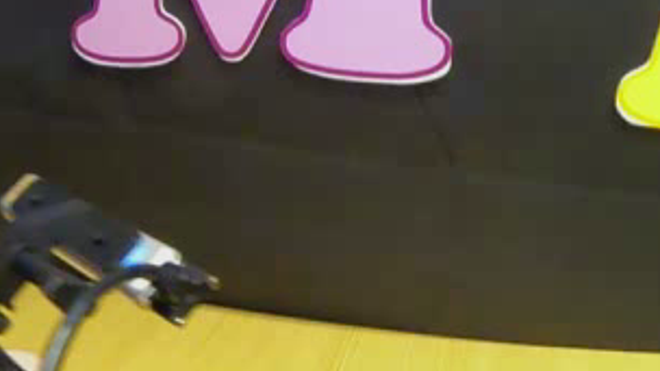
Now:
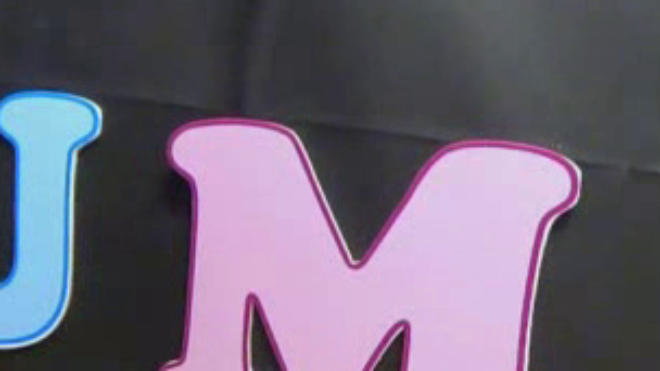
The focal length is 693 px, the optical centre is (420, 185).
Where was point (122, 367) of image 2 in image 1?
[36, 31]
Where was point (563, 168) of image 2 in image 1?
out of view
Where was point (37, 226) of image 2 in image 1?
out of view
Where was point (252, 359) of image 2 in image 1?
out of view
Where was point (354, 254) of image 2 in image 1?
out of view
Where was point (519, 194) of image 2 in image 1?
out of view
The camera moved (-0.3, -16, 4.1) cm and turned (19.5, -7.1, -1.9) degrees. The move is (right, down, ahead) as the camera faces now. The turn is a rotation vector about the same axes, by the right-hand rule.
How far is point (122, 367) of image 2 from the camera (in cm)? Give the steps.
In image 1: (36, 31)
Lens distortion: too large to triangulate
Depth by eye ≈ 60.8 cm
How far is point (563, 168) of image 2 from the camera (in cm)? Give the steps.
In image 1: out of view, so can't triangulate
Depth by eye ≈ 54.8 cm
